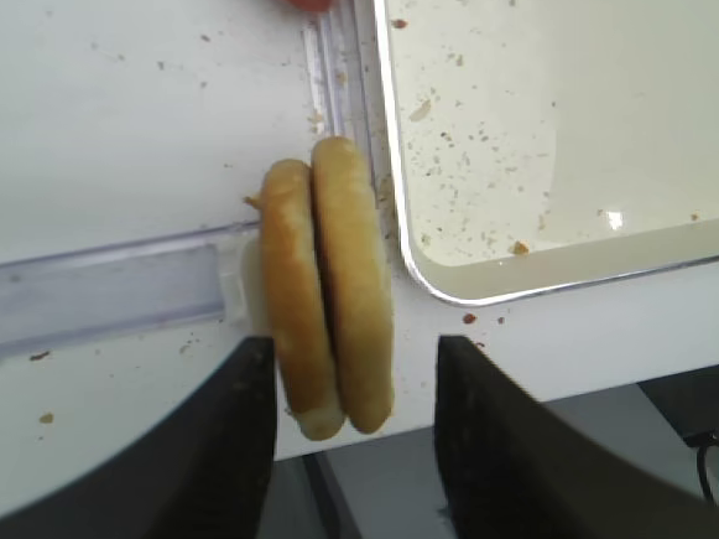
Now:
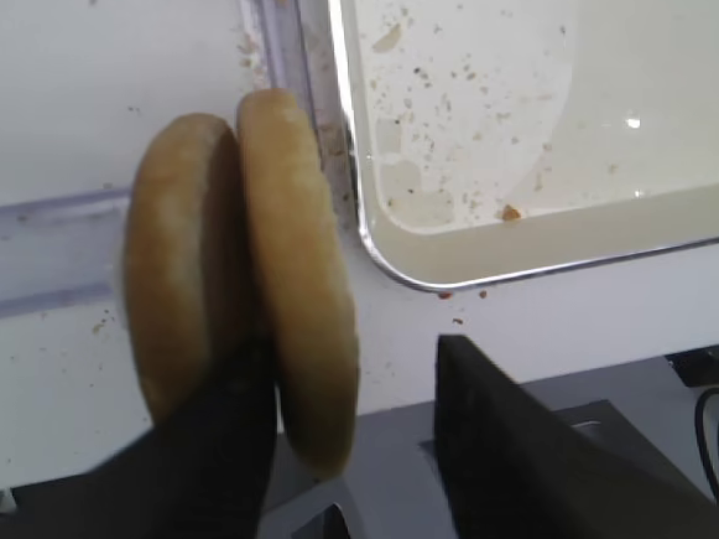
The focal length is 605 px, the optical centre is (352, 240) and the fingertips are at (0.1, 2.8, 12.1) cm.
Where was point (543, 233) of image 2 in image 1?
[548, 262]
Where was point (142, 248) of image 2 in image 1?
[275, 238]
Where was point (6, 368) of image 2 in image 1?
[107, 385]
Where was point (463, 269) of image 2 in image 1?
[484, 290]
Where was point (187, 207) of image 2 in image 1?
[303, 211]
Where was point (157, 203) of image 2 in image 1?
[283, 209]
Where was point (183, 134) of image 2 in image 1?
[290, 167]
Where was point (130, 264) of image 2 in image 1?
[266, 250]
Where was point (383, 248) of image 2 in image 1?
[419, 267]
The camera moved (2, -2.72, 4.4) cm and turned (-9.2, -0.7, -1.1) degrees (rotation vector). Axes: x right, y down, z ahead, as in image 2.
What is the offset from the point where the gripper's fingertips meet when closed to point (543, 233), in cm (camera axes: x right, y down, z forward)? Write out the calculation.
In image 1: (548, 262)
Lens distortion: small
With the camera's turn undone = (548, 262) rotated by (9.2, 0.7, 1.1) degrees = (558, 168)
Parallax in y = 168 - 233 = -65 px
Pixels from centre = 168 - 240 = -72 px
Depth = (focal length * move down - pixels from centre * move ahead) / parallax = (605 * (-2.72) - (-72) * 4.4) / (-65) = (-1645.6 - (-316.8)) / (-65) = -1328.8 / (-65) = 20.4 cm
Right of the camera = (x - centre x) * depth / focal length = (543 - 352) * 20.4 / 605 = 6.4 cm
Down from the camera = (y - centre y) * depth / focal length = (233 - 240) * 20.4 / 605 = -0.2 cm
From the fingertips = (right, down, depth) - fingertips = (6.4, -0.2, 20.4) - (0.1, 2.8, 12.1) = (6.3, -3.0, 8.3) cm
Is that point where the fingertips would close? no
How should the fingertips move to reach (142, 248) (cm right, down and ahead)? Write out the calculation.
In image 1: (275, 238)
Lens distortion: small
With the camera's turn undone = (275, 238) rotated by (9.2, 0.7, 1.1) degrees = (283, 139)
Parallax in x = 283 - 142 = 141 px
Pixels from centre = 283 - 352 = -69 px
Depth = (focal length * move right - pixels from centre * move ahead) / parallax = (605 * 2 - (-69) * 4.4) / 141 = (1210 - (-303.6)) / 141 = 1513.6 / 141 = 10.7 cm
Right of the camera = (x - centre x) * depth / focal length = (142 - 352) * 10.7 / 605 = -3.7 cm
Down from the camera = (y - centre y) * depth / focal length = (248 - 240) * 10.7 / 605 = 0.1 cm
From the fingertips = (right, down, depth) - fingertips = (-3.7, 0.1, 10.7) - (0.1, 2.8, 12.1) = (-3.8, -2.7, -1.4) cm
Is that point where the fingertips would close? no
